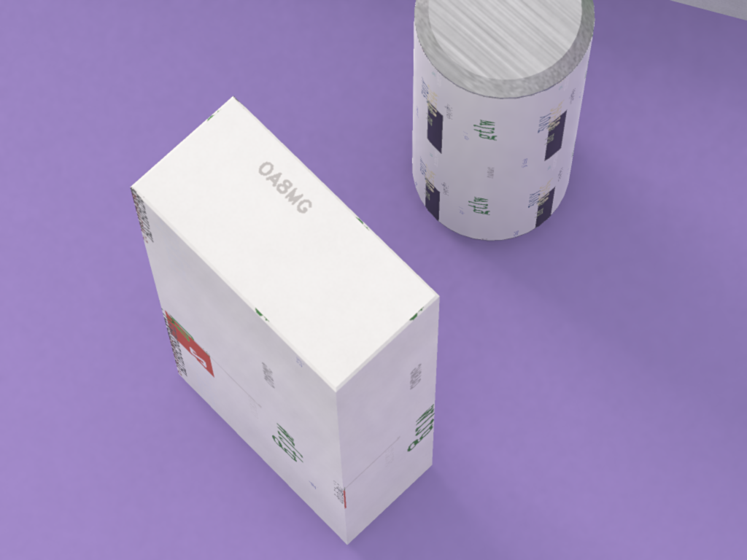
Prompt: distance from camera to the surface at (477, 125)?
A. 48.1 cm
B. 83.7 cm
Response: B

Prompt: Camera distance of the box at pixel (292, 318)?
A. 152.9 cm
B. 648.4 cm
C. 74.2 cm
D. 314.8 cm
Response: C

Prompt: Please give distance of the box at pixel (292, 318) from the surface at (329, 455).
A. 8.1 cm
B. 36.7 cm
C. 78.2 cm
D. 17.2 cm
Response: A

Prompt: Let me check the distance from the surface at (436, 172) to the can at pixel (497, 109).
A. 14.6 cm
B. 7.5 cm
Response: B

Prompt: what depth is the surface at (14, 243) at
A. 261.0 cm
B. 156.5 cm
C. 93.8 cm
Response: C

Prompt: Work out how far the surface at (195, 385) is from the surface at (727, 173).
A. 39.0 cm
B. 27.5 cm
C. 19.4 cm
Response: C

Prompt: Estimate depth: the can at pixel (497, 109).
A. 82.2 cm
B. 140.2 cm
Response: A

